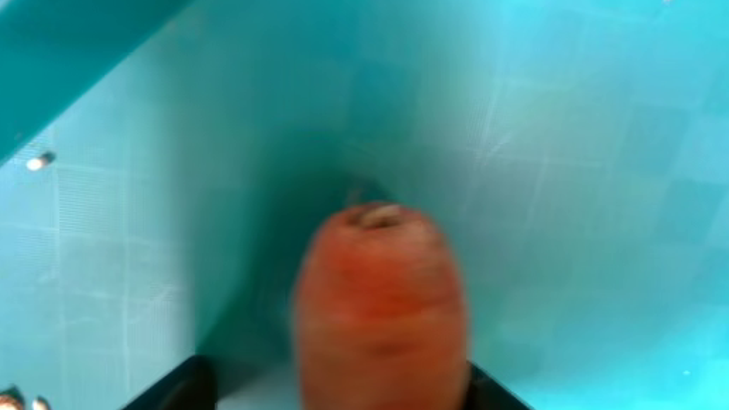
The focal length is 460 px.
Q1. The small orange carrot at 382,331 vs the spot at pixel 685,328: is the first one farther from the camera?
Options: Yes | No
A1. No

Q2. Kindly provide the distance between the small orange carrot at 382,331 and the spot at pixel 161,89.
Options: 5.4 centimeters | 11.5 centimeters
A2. 5.4 centimeters

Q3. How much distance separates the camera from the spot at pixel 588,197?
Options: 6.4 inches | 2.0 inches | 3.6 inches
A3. 3.6 inches

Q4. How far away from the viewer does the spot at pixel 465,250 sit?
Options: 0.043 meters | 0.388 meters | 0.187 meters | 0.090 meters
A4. 0.090 meters

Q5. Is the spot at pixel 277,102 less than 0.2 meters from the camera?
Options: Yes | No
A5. Yes

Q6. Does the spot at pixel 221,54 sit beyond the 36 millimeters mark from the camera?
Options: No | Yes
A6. Yes

